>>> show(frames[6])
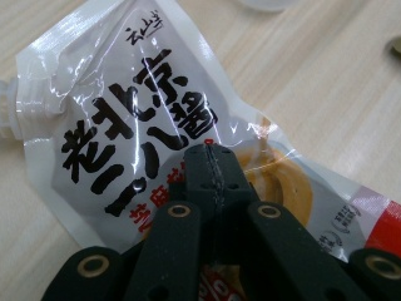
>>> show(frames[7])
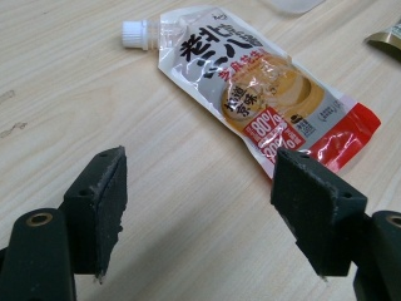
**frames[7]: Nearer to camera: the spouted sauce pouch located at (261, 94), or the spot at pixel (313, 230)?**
The spot at pixel (313, 230)

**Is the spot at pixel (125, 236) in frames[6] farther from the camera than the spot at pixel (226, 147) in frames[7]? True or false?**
False

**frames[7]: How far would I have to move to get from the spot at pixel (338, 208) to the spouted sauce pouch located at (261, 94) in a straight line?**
About 11.2 centimetres

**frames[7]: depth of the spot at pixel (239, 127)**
About 16.9 centimetres

